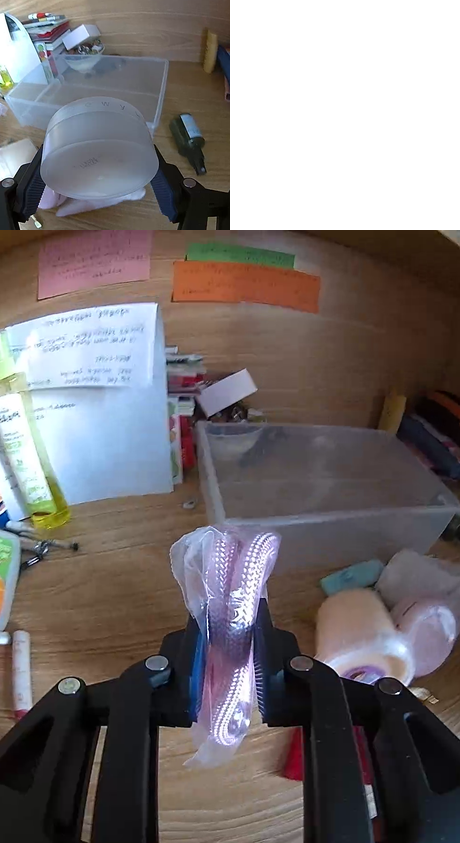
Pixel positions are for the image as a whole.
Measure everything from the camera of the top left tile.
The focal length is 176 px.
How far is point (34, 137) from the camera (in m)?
0.307
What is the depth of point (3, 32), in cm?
31.5
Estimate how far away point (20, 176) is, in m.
0.081
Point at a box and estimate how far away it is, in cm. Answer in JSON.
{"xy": [100, 89], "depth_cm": 38.1}
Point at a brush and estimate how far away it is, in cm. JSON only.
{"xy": [212, 52], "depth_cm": 31.9}
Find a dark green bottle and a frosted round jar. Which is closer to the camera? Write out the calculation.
Dark green bottle: at (188, 139), depth ≈ 20.4 cm
Frosted round jar: at (97, 148), depth ≈ 7.4 cm
Compare the depths: 7.4 < 20.4
Closer: frosted round jar
